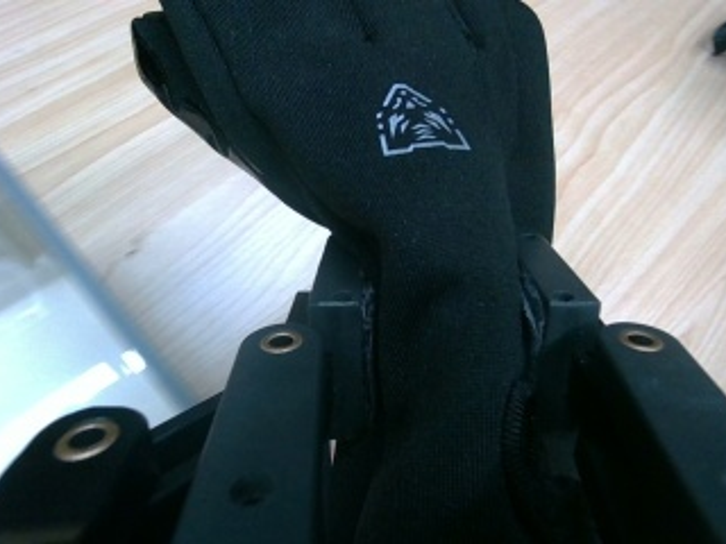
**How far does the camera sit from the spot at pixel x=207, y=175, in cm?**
26.7 cm

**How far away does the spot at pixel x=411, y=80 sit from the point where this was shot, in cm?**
9.7 cm

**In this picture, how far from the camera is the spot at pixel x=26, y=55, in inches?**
11.3 in

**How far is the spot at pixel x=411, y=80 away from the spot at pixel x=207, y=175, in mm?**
194 mm

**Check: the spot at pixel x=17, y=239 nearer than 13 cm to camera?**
no

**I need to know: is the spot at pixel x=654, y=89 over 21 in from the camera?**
no

